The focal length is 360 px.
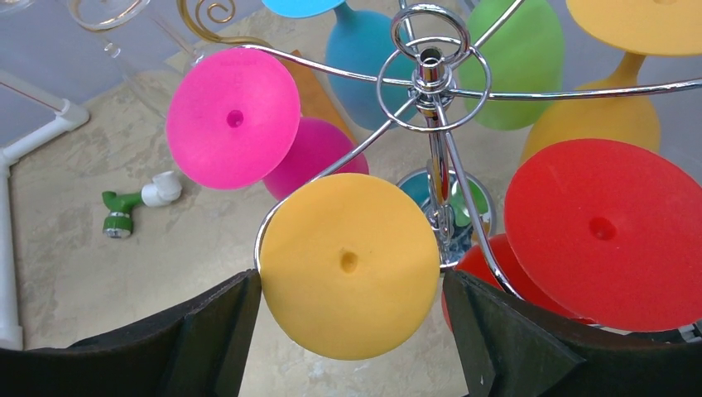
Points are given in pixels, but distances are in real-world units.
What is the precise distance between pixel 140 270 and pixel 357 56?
0.509 meters

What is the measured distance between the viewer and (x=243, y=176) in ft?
0.579

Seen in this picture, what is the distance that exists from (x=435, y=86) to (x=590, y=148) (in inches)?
2.81

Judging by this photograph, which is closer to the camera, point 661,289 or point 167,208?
point 661,289

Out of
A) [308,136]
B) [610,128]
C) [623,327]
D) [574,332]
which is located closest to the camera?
[574,332]

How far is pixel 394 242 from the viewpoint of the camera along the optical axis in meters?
0.138

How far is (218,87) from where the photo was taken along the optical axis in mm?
188

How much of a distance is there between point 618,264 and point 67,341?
2.396 ft

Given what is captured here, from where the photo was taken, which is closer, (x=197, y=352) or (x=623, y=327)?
(x=197, y=352)

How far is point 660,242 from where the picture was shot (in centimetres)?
12.5

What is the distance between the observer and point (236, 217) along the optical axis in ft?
1.814

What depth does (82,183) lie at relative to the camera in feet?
2.109

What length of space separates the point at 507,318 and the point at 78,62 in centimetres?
81.4

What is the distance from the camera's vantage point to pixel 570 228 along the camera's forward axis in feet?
0.430

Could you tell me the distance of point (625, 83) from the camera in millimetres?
186

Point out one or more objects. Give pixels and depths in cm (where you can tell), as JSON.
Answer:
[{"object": "yellow wine glass", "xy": [348, 265]}, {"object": "chrome rack", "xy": [431, 62], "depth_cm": 16.8}]

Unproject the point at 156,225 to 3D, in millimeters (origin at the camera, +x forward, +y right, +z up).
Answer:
(582, -327, -36)

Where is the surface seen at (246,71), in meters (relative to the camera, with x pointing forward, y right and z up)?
(0.185, -0.058, 0.068)
